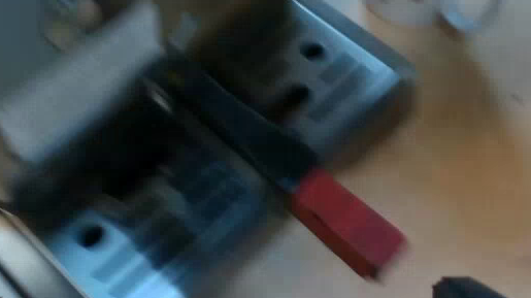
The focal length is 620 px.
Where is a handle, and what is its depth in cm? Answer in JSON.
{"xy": [343, 223], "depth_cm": 25.6}
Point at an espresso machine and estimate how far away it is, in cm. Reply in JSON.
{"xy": [43, 43], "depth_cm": 19.4}
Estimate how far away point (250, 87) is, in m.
0.47
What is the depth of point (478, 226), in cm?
47.1
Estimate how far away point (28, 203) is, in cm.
41.8
